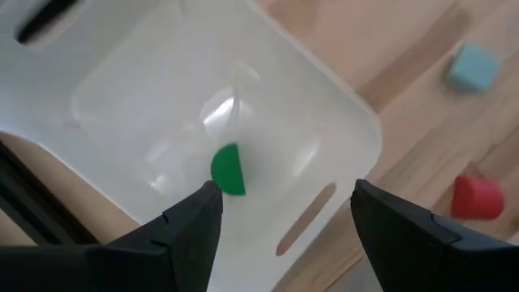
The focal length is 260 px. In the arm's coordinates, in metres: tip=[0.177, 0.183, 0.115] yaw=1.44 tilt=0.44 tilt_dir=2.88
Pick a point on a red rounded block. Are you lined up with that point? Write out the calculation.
Red rounded block: pixel (478, 199)
Spot straight below the gripper: (266, 183)
Offset right in the image ≈ 0.181 m
Offset up in the image ≈ -0.016 m
Image right, in the arm's axes = (cos(yaw), sin(yaw)) = (cos(1.44), sin(1.44)) = (0.130, 0.991)
Image up, in the arm's axes = (-sin(yaw), cos(yaw)) = (-0.991, 0.130)
Move = offset right × image right + offset up × image up = 0.181 × (0.130, 0.991) + (-0.016) × (-0.991, 0.130) = (0.039, 0.177) m
New position = tip + move = (0.177, 0.183) + (0.039, 0.177) = (0.216, 0.360) m
Length of the move = √(0.039² + 0.177²) = 0.181 m
Lined up (within 0.02 m)? 0.181 ≥ 0.02, so no
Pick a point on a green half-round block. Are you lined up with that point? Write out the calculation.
Green half-round block: pixel (225, 166)
Spot straight below the gripper: (266, 183)
Offset right in the image ≈ -0.034 m
Offset up in the image ≈ 0.014 m
Image right, in the arm's axes = (cos(yaw), sin(yaw)) = (cos(1.44), sin(1.44)) = (0.130, 0.991)
Image up, in the arm's axes = (-sin(yaw), cos(yaw)) = (-0.991, 0.130)
Move = offset right × image right + offset up × image up = -0.034 × (0.130, 0.991) + 0.014 × (-0.991, 0.130) = (-0.018, -0.032) m
New position = tip + move = (0.177, 0.183) + (-0.018, -0.032) = (0.159, 0.151) m
Length of the move = √((-0.018)² + (-0.032)²) = 0.037 m
Lined up (within 0.02 m)? 0.037 ≥ 0.02, so no
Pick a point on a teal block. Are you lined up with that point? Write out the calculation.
Teal block: pixel (473, 73)
Spot straight below the gripper: (266, 183)
Offset right in the image ≈ 0.177 m
Offset up in the image ≈ 0.093 m
Image right, in the arm's axes = (cos(yaw), sin(yaw)) = (cos(1.44), sin(1.44)) = (0.130, 0.991)
Image up, in the arm's axes = (-sin(yaw), cos(yaw)) = (-0.991, 0.130)
Move = offset right × image right + offset up × image up = 0.177 × (0.130, 0.991) + 0.093 × (-0.991, 0.130) = (-0.069, 0.187) m
New position = tip + move = (0.177, 0.183) + (-0.069, 0.187) = (0.108, 0.370) m
Length of the move = √((-0.069)² + 0.187²) = 0.199 m
Lined up (within 0.02 m)? 0.199 ≥ 0.02, so no
